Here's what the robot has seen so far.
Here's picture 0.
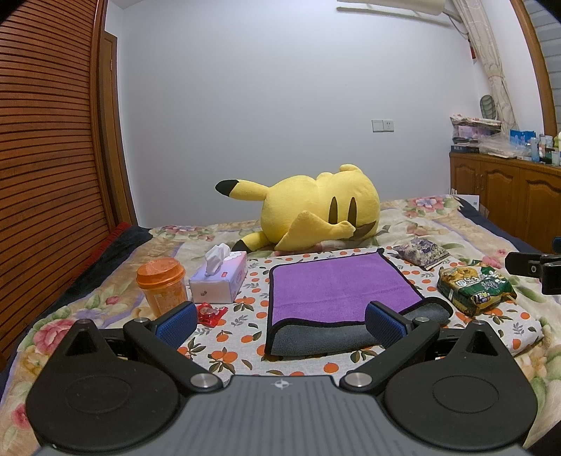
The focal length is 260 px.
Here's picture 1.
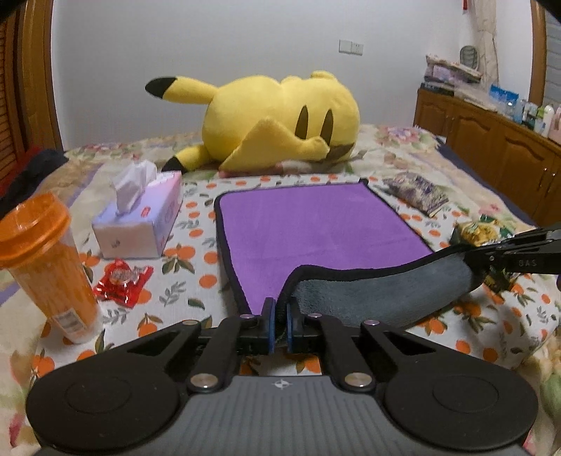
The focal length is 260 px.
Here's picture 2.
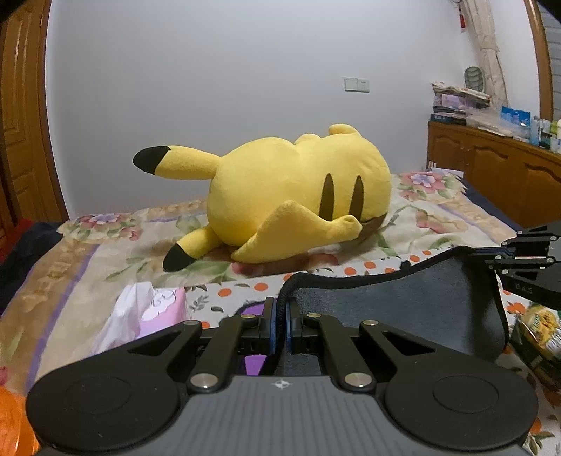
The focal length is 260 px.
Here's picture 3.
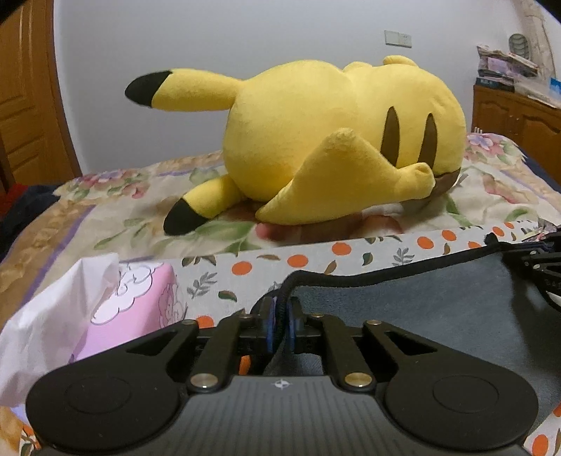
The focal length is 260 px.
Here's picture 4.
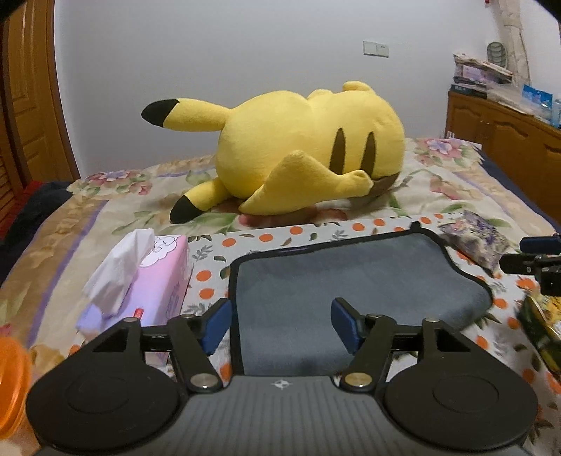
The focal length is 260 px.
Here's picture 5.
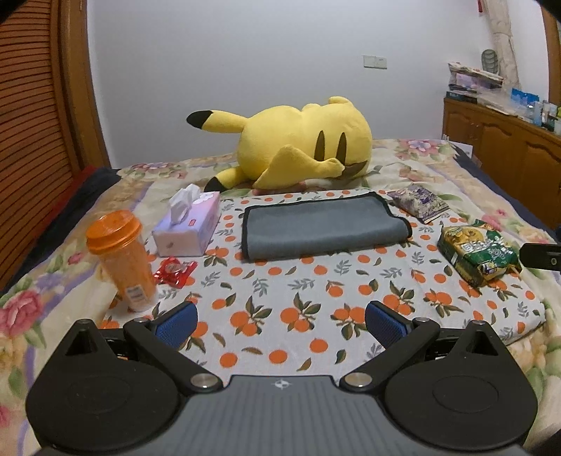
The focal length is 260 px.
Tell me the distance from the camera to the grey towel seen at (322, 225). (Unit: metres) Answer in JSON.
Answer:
{"value_m": 0.478}
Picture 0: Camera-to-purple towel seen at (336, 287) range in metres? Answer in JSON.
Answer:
{"value_m": 0.529}
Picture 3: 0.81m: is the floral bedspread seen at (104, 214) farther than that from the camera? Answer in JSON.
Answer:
{"value": false}
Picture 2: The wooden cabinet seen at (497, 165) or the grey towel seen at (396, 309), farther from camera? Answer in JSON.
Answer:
{"value": "wooden cabinet"}
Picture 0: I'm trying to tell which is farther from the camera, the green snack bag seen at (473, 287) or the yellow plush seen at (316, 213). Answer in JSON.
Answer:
{"value": "yellow plush"}
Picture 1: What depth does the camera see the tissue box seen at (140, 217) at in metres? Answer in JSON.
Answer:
{"value_m": 0.276}
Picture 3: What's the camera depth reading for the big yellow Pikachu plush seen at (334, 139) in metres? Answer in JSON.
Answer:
{"value_m": 0.223}
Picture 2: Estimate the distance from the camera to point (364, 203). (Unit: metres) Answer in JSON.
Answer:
{"value_m": 0.485}
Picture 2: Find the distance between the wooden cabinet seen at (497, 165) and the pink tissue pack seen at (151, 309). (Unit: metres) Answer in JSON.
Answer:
{"value_m": 1.624}
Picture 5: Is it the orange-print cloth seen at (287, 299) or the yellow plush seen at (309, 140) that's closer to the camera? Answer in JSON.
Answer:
{"value": "orange-print cloth"}
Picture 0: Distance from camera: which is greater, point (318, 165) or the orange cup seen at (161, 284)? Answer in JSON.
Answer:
{"value": "point (318, 165)"}
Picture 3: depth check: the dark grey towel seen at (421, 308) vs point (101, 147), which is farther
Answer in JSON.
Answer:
{"value": "point (101, 147)"}
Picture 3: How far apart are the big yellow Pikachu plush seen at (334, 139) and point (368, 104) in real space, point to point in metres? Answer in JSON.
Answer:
{"value_m": 0.138}
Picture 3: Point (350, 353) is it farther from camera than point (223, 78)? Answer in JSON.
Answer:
{"value": false}
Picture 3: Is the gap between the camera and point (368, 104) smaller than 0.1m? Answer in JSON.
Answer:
{"value": false}
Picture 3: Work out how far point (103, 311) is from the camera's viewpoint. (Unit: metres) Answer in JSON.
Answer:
{"value_m": 0.140}
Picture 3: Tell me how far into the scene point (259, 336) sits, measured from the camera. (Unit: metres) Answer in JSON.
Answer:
{"value_m": 0.096}
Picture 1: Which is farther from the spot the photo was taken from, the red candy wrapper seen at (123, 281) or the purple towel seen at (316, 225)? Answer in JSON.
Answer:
{"value": "purple towel"}
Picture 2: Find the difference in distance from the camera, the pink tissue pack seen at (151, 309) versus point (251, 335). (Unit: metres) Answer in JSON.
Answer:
{"value_m": 0.173}
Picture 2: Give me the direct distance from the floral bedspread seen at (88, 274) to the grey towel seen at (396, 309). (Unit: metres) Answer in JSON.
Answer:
{"value_m": 0.563}
